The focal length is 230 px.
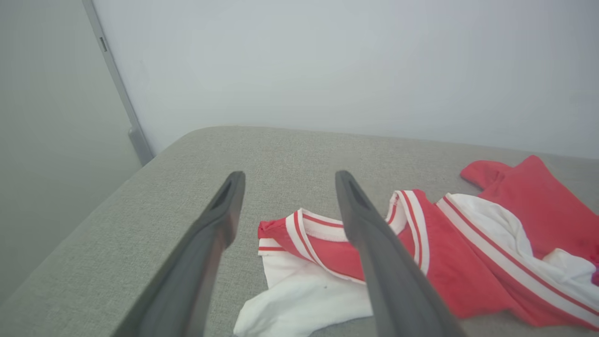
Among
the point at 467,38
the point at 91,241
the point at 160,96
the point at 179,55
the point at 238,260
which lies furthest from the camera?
the point at 160,96

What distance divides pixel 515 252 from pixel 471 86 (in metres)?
0.502

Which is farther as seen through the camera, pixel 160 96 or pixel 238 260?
pixel 160 96

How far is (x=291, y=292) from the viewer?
0.660ft

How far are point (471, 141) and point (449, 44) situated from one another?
276 mm

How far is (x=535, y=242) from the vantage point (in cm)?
23.4

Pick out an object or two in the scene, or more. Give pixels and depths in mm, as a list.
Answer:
- garment [431, 262]: 192 mm

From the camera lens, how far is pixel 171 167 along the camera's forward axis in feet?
1.261

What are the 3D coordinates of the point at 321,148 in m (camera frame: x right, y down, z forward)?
(0.044, -0.024, 0.416)

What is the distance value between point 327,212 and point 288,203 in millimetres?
51

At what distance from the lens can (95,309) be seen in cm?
20.6

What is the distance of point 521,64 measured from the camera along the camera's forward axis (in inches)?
19.47

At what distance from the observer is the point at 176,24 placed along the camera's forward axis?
0.579 metres

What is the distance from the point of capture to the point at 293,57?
579mm

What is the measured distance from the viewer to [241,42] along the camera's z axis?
0.579m

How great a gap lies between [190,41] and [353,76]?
439mm

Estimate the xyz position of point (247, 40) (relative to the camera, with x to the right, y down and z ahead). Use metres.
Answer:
(-0.127, -0.309, 0.574)

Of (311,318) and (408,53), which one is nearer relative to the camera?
(311,318)
